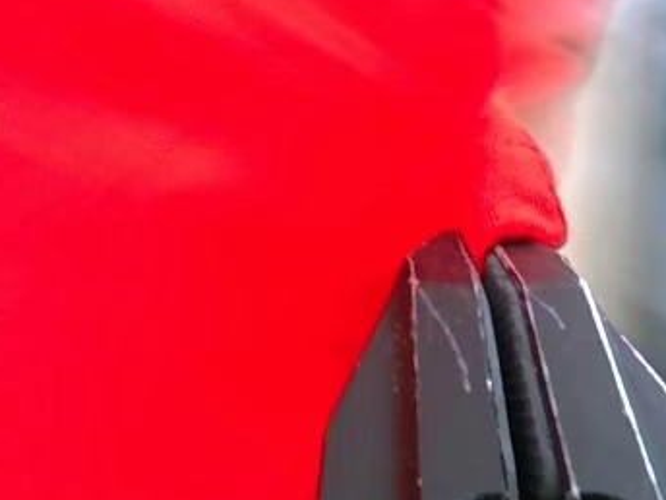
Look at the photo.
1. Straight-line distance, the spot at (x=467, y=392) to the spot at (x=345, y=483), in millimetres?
13 mm
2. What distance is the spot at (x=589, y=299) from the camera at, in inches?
3 in
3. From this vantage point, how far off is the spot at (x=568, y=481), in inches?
2 in
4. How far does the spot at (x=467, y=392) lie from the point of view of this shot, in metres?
0.07 m
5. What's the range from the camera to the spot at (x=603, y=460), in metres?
0.06 m
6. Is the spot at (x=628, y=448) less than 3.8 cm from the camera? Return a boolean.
false
